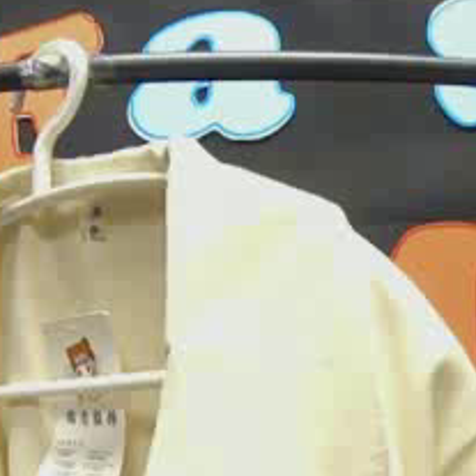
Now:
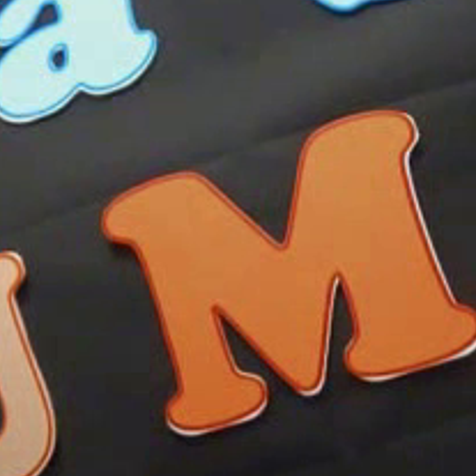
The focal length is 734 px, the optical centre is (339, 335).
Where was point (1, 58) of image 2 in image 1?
[148, 77]
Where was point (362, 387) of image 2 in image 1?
hidden
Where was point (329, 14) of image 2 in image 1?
[451, 126]
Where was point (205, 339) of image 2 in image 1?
hidden
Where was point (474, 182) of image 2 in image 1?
out of view
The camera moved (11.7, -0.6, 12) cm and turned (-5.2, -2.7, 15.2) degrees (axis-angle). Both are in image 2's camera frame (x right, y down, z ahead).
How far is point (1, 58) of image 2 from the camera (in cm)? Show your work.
Match in image 1: (148, 77)
Lens distortion: too large to triangulate
Estimated depth ≈ 90.2 cm
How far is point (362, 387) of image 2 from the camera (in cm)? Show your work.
Match in image 1: hidden, so can't triangulate
Estimated depth ≈ 82.7 cm
